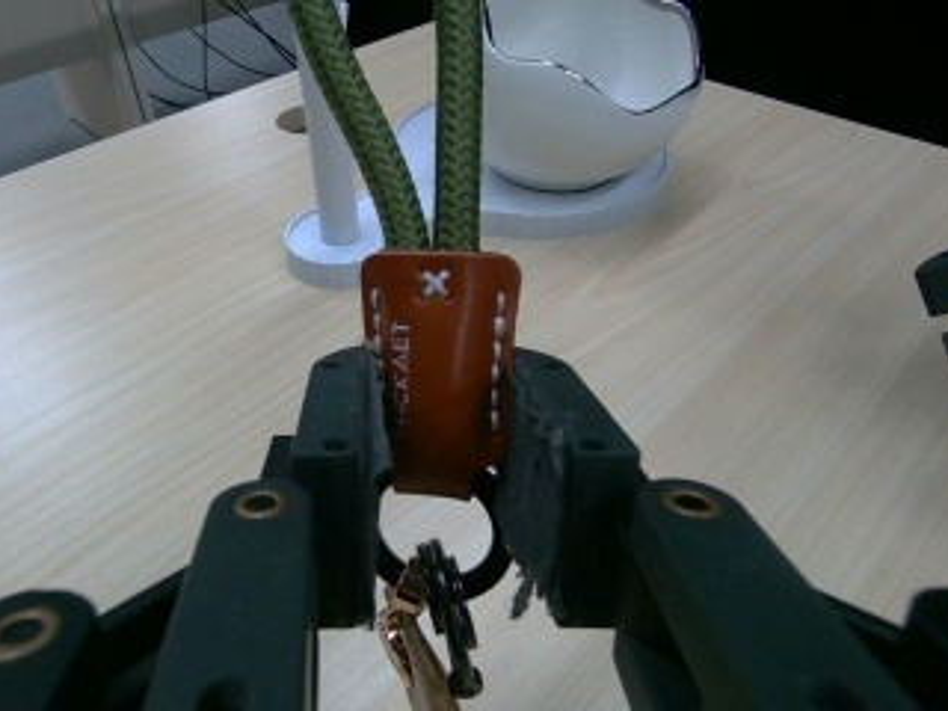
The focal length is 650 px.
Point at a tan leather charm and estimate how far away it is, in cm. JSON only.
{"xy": [439, 294], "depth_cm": 8.9}
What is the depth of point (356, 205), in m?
0.34
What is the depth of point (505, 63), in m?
0.30
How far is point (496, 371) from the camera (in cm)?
9.3
